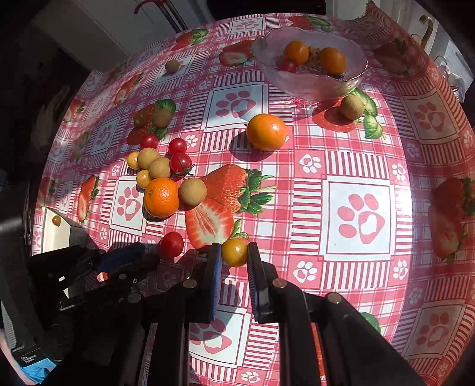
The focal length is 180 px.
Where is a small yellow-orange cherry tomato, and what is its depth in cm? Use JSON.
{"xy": [234, 252], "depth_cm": 11.0}
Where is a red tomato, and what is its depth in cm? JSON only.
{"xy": [287, 66], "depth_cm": 16.2}
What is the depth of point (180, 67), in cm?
24.6
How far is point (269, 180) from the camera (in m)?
0.160
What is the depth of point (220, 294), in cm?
14.9
